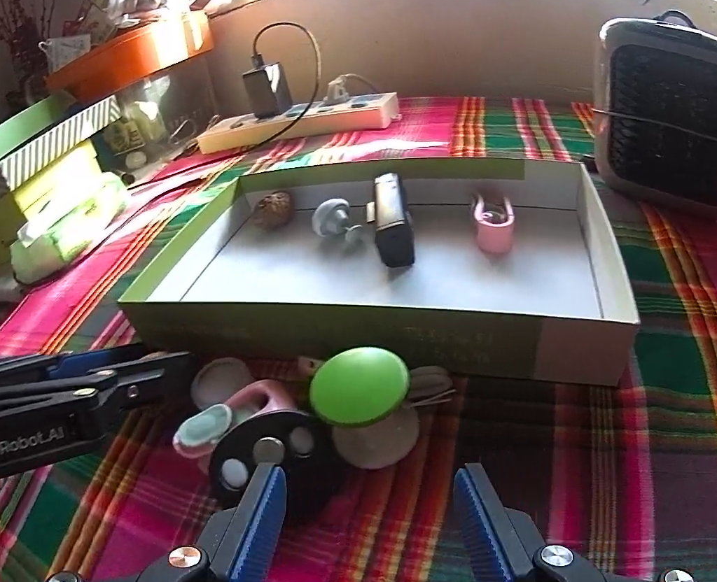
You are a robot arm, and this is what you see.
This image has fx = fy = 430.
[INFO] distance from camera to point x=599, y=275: 19 centimeters.
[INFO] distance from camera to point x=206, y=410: 15 centimeters.
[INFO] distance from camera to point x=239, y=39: 62 centimeters.
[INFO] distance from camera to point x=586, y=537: 11 centimeters.
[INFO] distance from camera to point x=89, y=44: 47 centimeters.
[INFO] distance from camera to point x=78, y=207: 38 centimeters.
